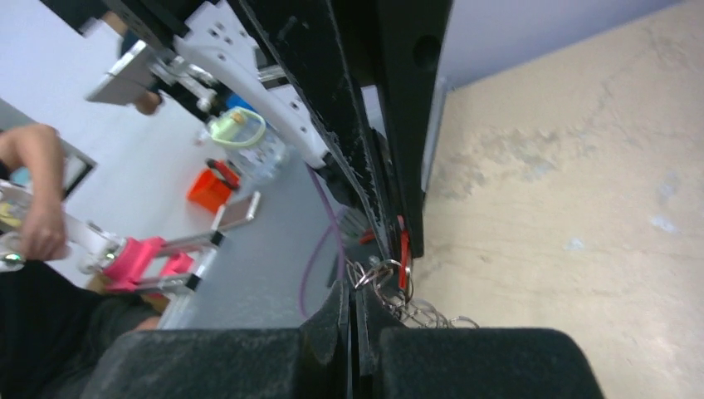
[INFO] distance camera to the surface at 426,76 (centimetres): 10.1
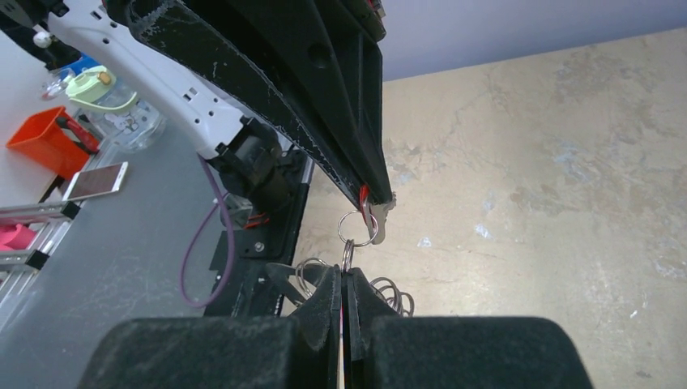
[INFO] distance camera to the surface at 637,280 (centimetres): 34.5
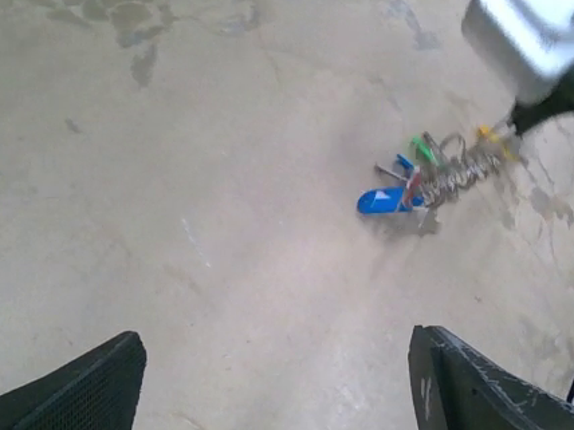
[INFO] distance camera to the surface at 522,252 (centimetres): 44.0
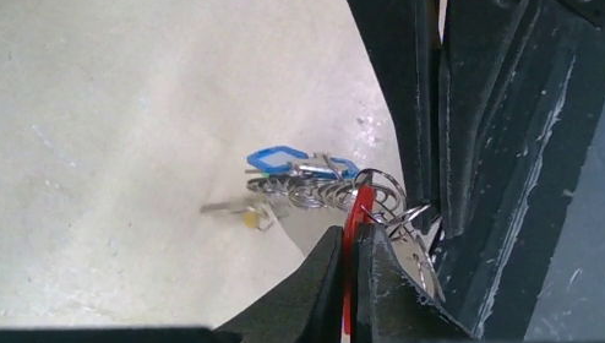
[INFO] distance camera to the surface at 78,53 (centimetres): 35.1
